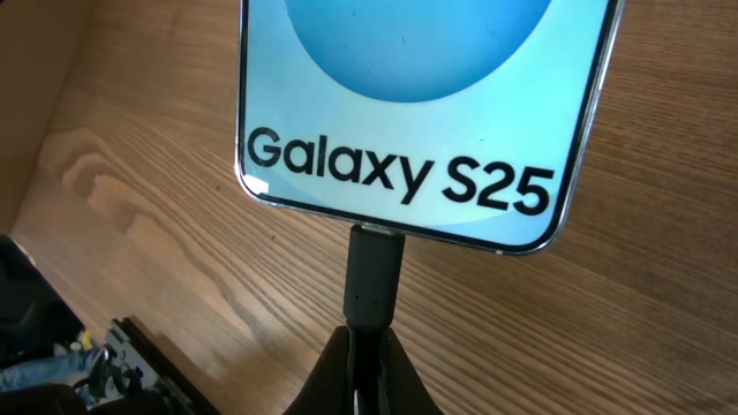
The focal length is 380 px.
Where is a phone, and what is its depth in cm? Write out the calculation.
Pixel: (419, 99)
Edge pixels: (238, 126), (589, 126)
Size in pixels = 589 - 238 = 351 px
Real size ≈ 7.0 cm
Distance = focal length · real size / size in pixels = 380 · 7.0 / 351 = 7.6 cm
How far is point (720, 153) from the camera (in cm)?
22.3
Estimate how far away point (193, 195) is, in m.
0.442
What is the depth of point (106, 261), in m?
0.507
